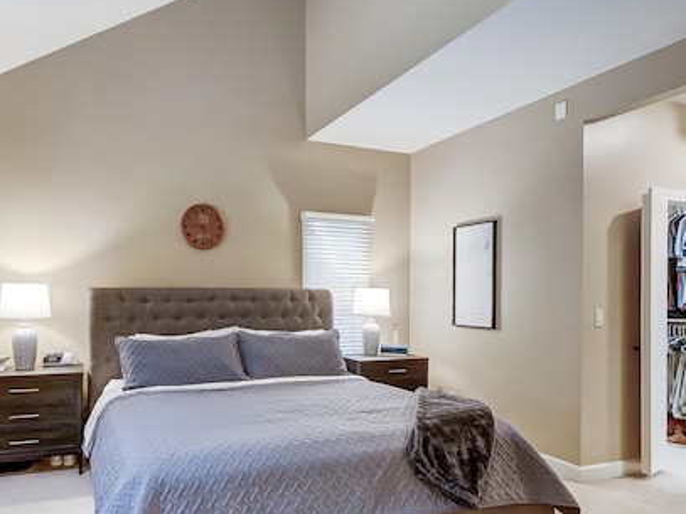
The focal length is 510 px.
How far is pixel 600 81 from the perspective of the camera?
3637 millimetres

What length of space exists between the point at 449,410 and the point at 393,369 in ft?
6.60

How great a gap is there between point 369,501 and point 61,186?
126 inches

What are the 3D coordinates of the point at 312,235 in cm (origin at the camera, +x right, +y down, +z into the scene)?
(-30, -19, 467)

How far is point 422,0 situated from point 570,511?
9.38 feet

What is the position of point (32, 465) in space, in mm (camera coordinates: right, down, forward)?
(-2241, 1512, 3319)

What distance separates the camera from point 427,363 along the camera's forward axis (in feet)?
14.8

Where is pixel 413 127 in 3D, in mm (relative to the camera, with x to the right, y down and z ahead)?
(554, -1069, 4425)

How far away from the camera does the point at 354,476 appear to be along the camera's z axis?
6.70ft

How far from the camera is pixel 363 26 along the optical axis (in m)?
3.83

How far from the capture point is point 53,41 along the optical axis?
353 centimetres

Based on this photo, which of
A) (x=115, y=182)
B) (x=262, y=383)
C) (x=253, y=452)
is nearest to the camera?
(x=253, y=452)

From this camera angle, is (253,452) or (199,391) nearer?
(253,452)

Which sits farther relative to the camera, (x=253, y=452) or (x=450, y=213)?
(x=450, y=213)

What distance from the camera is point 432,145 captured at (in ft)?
16.3

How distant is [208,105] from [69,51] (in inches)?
44.5

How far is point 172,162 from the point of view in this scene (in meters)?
4.10

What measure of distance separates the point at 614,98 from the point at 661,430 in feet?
7.61

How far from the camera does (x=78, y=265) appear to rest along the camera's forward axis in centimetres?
372

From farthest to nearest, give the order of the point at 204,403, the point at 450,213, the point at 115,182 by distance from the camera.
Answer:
the point at 450,213 → the point at 115,182 → the point at 204,403

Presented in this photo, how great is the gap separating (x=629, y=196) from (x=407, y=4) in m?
2.09

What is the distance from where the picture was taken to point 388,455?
7.07ft

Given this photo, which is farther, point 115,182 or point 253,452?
point 115,182
